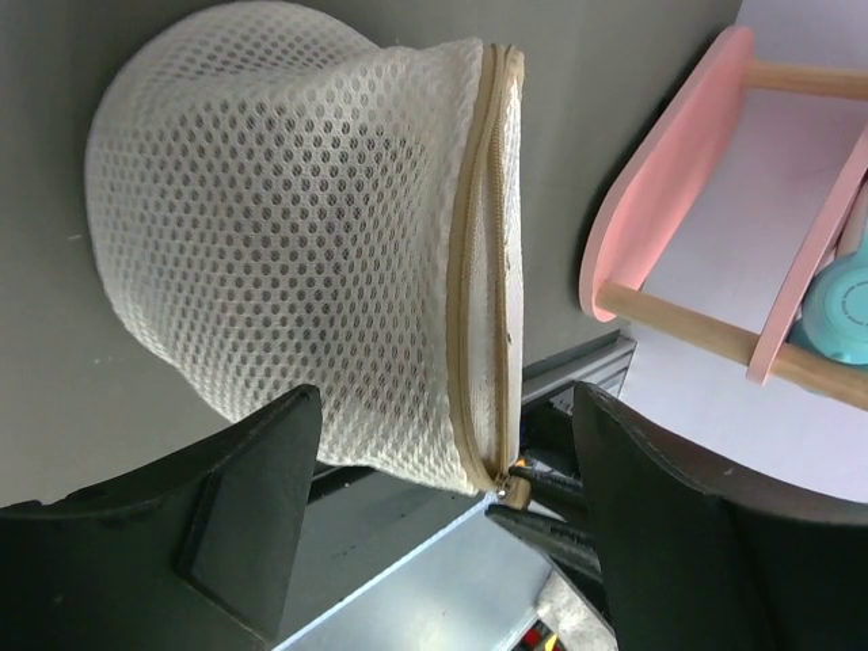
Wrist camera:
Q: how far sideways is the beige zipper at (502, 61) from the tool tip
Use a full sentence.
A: The left/right gap between the gripper fingers and the beige zipper at (502, 61) measures 1.5 centimeters right.
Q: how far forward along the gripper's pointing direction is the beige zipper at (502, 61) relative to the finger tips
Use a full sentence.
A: Only counting the approach direction, the beige zipper at (502, 61) is forward of the fingertip plane by 6.9 centimeters.
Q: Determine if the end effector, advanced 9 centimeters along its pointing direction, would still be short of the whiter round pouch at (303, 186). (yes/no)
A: No
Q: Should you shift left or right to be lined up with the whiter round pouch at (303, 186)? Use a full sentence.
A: From the hand's current position, the whiter round pouch at (303, 186) is to the left.
